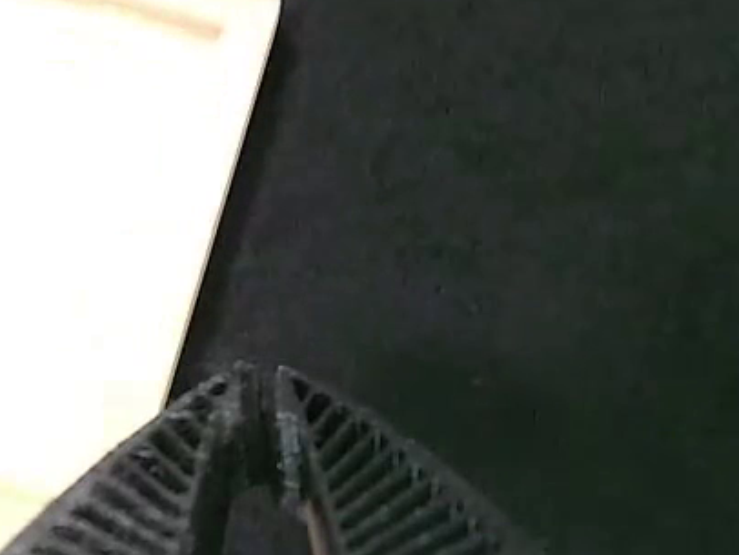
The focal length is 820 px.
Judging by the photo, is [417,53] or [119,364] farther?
[417,53]

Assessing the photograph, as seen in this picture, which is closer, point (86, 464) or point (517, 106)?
point (86, 464)

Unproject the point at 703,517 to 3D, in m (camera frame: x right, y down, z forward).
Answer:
(0.069, 0.049, 0.175)

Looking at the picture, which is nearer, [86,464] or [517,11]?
[86,464]

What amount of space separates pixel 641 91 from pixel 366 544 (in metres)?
0.135

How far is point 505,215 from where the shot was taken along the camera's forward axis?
0.178 m

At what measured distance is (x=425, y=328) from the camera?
170mm

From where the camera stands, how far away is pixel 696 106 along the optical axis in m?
0.193

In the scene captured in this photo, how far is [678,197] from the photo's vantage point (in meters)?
0.187

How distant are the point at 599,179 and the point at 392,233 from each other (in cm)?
4.9

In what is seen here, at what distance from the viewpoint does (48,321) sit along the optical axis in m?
0.155

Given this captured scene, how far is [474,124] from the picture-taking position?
181 millimetres

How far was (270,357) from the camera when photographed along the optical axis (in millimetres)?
163

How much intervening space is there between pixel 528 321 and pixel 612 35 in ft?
0.229

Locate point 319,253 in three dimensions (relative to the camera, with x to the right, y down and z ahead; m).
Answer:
(-0.010, -0.005, 0.169)

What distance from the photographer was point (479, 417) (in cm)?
16.9

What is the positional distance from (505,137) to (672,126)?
40 mm

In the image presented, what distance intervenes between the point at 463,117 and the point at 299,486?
0.096 meters

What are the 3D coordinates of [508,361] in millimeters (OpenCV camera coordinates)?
(29, 17, 172)

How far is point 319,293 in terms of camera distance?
16.7 centimetres

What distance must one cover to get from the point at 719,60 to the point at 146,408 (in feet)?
0.491
